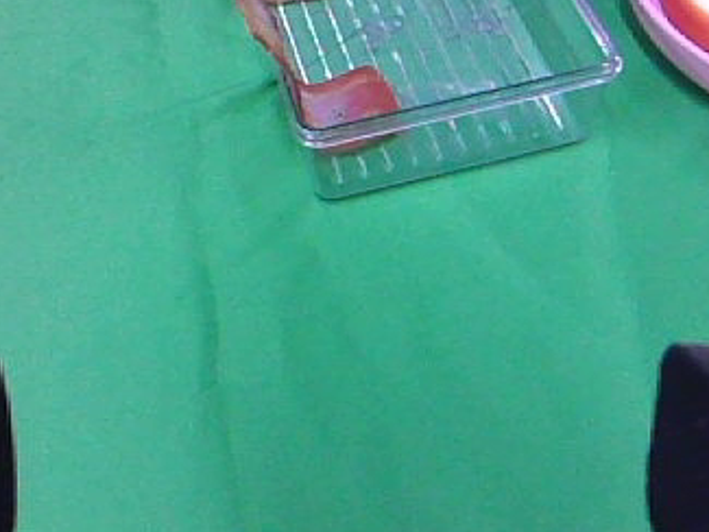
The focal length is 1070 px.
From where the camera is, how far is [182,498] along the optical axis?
0.379 m

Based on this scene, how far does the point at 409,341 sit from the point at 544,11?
17.2 cm

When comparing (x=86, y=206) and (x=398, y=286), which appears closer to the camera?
(x=398, y=286)

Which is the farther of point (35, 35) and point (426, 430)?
point (35, 35)

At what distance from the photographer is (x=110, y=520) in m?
0.375

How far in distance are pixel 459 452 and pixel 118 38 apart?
259 mm

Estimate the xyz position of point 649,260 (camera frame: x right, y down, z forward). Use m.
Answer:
(0.115, -0.003, 0.427)

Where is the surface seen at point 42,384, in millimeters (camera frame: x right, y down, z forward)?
(-116, 44, 404)

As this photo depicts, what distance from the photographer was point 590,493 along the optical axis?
37.6cm

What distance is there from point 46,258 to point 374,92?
0.516 feet

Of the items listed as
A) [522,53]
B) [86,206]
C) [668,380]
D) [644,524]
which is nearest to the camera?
[668,380]

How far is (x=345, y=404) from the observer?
396 mm

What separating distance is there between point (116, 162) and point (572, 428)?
219 millimetres

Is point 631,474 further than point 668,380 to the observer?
Yes

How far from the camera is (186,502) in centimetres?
37.8

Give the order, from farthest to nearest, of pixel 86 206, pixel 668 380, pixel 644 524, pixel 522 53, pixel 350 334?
pixel 522 53 → pixel 86 206 → pixel 350 334 → pixel 644 524 → pixel 668 380

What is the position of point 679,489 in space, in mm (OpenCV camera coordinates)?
(34, 23, 117)

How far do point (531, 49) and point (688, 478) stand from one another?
0.399 meters

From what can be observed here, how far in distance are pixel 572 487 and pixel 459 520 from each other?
40 millimetres

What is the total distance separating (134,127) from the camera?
0.473 metres

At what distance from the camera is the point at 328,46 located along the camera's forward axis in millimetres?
497

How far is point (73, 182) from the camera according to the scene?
1.500 ft

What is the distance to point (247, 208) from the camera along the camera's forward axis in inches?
17.59
